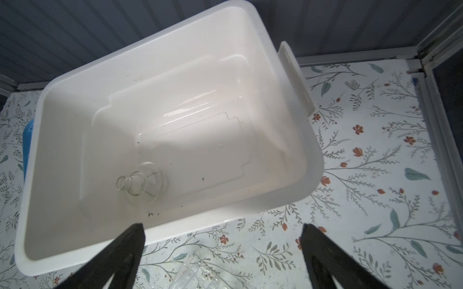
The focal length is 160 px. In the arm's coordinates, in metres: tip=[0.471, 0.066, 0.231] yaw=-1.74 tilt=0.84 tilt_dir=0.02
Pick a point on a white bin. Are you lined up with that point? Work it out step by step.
White bin: at (63, 100)
Where the gripper would land if lowered straight down: (232, 224)
Offset right in the picture ≈ -0.265 m
Offset up in the picture ≈ 0.160 m
Picture right, in the arm's axes = (cos(yaw), sin(yaw)) = (cos(-1.74), sin(-1.74)) = (-0.168, -0.986)
Picture up, in the arm's axes = (-sin(yaw), cos(yaw)) = (0.986, -0.168)
Move = offset right · picture right + offset up · picture up = -0.265 · (-0.168, -0.986) + 0.160 · (0.986, -0.168) = (0.202, 0.234) m
Target = tip + move = (0.471, 0.066) + (0.202, 0.234) = (0.673, 0.300) m
Distance to move = √(0.202² + 0.234²) = 0.309 m
Lined up (within 0.02 m)? 0.309 ≥ 0.02, so no
